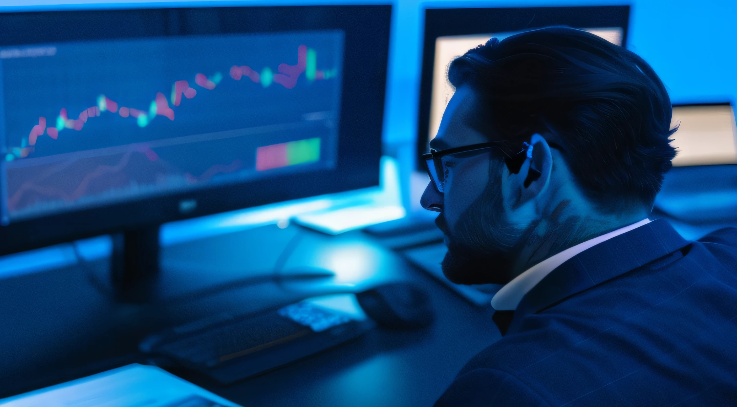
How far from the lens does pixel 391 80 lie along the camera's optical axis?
1872 millimetres

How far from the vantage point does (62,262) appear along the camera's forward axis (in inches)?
54.1

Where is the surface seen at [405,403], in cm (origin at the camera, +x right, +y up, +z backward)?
(5, -28, -95)

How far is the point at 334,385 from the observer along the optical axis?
3.21ft

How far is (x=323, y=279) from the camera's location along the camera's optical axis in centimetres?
133

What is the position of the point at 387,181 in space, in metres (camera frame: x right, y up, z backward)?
(0.05, 0.05, -1.67)

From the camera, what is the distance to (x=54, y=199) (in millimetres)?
1118

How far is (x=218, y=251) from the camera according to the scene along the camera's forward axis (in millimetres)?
1455

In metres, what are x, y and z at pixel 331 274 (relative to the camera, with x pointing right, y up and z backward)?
(-0.07, -0.14, -1.35)

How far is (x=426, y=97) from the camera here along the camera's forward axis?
154 centimetres

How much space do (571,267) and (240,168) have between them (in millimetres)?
704

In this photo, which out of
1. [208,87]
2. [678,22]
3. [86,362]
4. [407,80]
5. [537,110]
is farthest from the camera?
[678,22]

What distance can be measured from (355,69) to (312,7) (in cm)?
17

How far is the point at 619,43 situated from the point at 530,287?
41.3 inches

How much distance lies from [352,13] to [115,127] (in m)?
0.49

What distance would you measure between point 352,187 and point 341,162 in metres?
0.07

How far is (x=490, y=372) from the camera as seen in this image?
0.65m

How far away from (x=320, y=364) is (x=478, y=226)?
1.06 feet

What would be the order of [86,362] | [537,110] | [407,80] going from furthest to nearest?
[407,80], [86,362], [537,110]

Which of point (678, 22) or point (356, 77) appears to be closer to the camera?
point (356, 77)

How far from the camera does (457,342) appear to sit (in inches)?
43.3

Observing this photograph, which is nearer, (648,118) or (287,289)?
(648,118)

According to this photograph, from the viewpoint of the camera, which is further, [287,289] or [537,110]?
[287,289]
